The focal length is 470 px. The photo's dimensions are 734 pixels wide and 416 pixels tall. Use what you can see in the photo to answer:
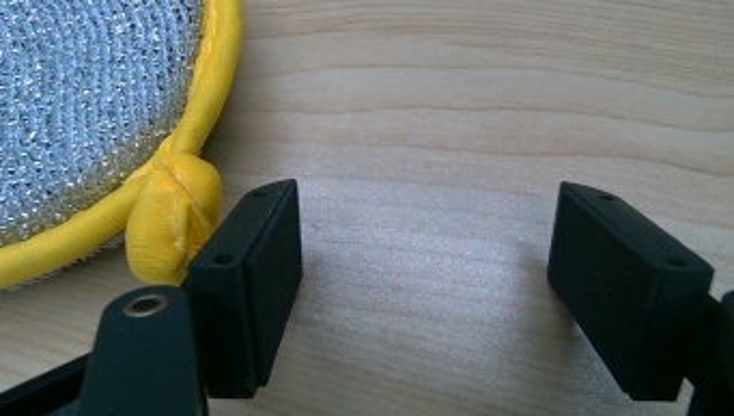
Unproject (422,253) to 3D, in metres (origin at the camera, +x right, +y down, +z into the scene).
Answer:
(0.014, 0.011, 0.113)

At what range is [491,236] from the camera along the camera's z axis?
11.4 centimetres

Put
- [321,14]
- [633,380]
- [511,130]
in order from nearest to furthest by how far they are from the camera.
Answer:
1. [633,380]
2. [511,130]
3. [321,14]

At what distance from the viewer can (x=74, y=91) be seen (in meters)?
0.10

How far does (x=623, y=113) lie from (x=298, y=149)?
0.303 ft

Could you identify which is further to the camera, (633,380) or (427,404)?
(427,404)

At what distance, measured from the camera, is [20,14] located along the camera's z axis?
4.45 inches

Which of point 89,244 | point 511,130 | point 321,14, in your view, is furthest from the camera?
point 321,14

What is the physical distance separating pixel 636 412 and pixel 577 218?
46 mm

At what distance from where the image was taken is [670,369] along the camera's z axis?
6.8 centimetres

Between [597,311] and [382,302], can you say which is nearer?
[597,311]

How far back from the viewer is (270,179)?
0.12m

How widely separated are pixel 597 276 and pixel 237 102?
0.10m

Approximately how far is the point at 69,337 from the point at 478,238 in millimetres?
97

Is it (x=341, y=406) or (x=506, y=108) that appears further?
(x=506, y=108)

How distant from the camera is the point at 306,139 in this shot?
0.13m

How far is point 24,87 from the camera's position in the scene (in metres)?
0.10

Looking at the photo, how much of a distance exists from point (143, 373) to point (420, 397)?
6.2 cm

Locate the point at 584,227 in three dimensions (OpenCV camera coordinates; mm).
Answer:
(39, 3, 81)

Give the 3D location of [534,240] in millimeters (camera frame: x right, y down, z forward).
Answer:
(41, 8, 113)

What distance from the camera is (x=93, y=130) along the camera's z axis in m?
0.10

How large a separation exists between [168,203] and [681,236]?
118 mm

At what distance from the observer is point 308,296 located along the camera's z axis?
109 millimetres
